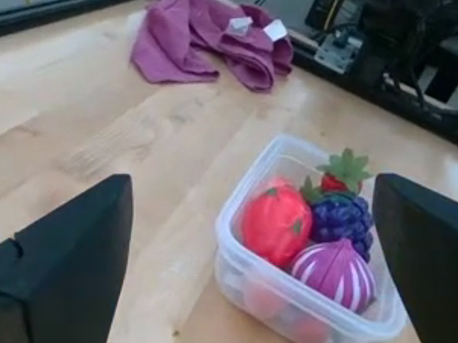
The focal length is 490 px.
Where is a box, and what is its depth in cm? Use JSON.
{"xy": [297, 313], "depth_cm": 27.8}
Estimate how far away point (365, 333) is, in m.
0.261
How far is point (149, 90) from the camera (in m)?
0.514
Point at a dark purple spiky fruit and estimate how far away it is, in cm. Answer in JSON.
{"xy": [341, 211], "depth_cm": 34.8}
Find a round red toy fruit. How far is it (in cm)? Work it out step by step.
Location: (277, 218)
Endpoints: (251, 200), (303, 247)
Size in the image = √((303 − 251)² + (247 − 200)²) = 70 px
Real size ≈ 4.7 cm
Distance from the camera = focal length × real size ÷ size in the image = 490 × 4.7 ÷ 70 = 32.9 cm
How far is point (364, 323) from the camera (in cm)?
26.4
